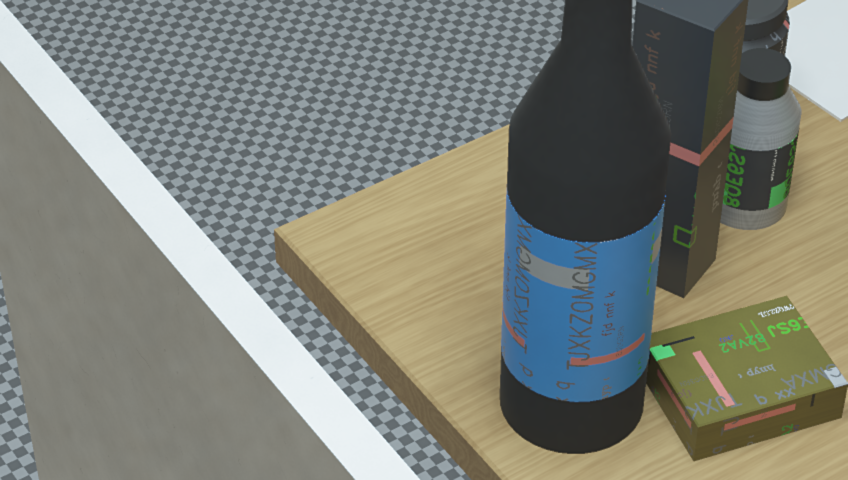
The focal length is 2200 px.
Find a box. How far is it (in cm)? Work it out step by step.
Pixel: (743, 378)
Edge pixels: (657, 401), (825, 352)
Apparent span = √((825 - 657)² + (401 - 352)²) = 175 px
True span ≈ 9.1 cm
Distance from the camera = focal length · true span / apparent span = 2200 · 9.1 / 175 = 114.4 cm
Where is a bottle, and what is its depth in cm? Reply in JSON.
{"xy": [761, 142], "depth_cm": 120.5}
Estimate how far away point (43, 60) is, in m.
1.008
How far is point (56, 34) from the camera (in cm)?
289.4
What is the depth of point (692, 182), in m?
1.152
